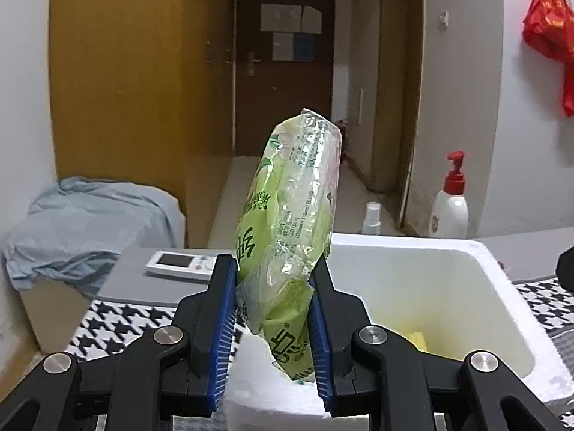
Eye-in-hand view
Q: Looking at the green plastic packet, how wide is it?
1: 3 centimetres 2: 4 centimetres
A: 1: 3 centimetres
